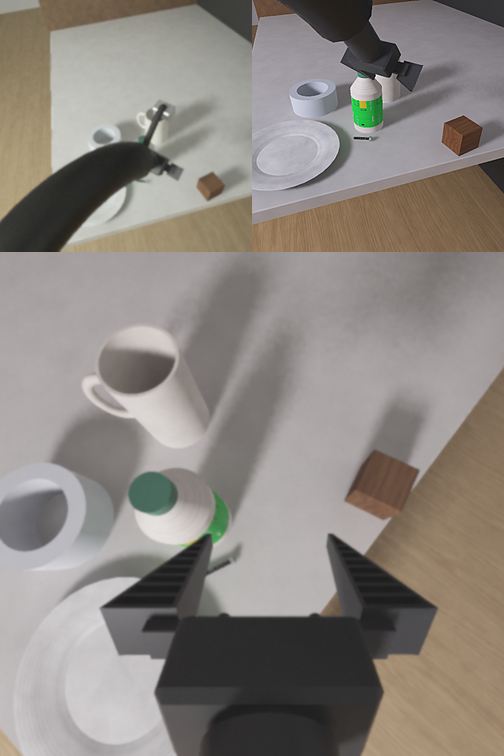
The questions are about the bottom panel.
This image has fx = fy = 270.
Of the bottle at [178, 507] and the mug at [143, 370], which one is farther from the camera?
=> The mug sits farther back.
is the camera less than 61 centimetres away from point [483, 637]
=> nope
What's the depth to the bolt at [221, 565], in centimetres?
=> Maybe 30.2 centimetres.
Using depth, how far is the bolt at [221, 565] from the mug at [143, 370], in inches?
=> ~9.2 inches
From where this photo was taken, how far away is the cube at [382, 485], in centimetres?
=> Approximately 25.8 centimetres.
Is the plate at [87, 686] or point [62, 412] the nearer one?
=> The plate at [87, 686] is closer.
